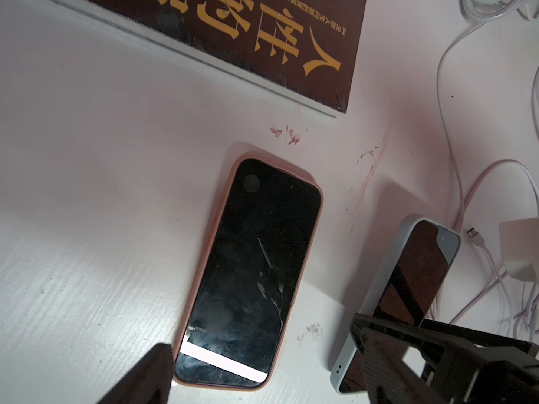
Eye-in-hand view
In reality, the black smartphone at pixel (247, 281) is 75 mm wide.
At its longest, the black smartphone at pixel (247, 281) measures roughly 155 mm.
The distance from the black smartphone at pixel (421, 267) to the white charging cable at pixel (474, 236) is 142 mm.
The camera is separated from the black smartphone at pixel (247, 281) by 180 mm.
